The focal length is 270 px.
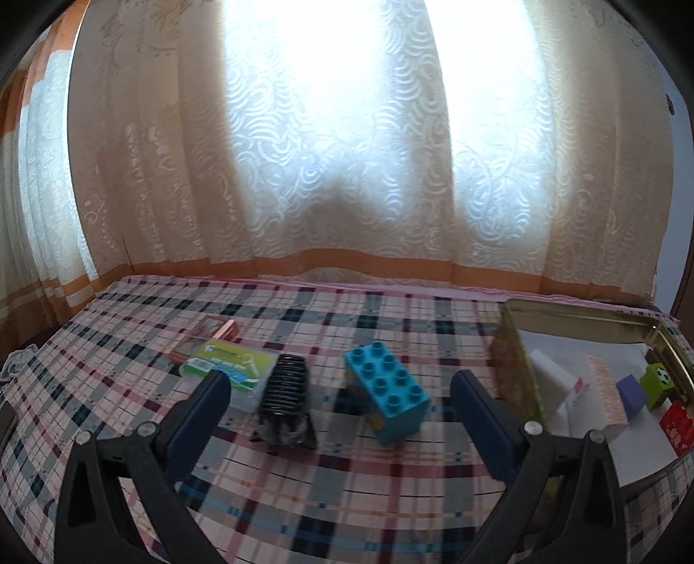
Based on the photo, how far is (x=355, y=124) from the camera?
269mm

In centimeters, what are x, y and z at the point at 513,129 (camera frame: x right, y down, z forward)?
(19.6, -18.9, 20.6)

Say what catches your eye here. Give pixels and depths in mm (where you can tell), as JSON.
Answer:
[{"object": "gold tin", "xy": [512, 347], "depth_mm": 176}, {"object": "small reddish-brown box", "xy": [213, 330], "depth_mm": 250}, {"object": "green-labelled clear box", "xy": [242, 360]}, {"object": "blue toy brick", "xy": [386, 397], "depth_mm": 149}, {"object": "lace curtain", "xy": [347, 152]}, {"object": "black ribbed clip", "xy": [284, 397], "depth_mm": 147}]

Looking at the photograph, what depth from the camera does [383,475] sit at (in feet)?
0.457

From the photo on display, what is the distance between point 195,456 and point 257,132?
1.051 feet

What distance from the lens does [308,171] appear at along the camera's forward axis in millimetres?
319

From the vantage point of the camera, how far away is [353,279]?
37.4cm

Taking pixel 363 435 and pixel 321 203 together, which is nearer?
pixel 363 435

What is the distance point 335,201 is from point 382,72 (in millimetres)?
183

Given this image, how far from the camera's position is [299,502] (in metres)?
0.124

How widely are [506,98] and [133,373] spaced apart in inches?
19.91

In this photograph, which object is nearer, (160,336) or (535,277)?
(160,336)

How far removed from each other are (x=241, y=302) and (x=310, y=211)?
15.3 cm

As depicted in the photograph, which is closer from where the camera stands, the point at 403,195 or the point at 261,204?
the point at 403,195

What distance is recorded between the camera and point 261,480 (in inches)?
5.35

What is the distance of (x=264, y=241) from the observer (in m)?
0.342

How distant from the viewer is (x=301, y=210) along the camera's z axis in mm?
344

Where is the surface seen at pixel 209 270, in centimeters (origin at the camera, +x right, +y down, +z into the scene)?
(-21.4, -4.4, 40.1)
